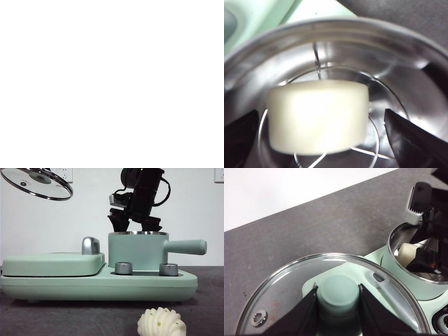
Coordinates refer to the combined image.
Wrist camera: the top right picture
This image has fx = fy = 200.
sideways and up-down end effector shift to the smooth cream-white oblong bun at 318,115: 0.2 cm to the left and 1.6 cm up.
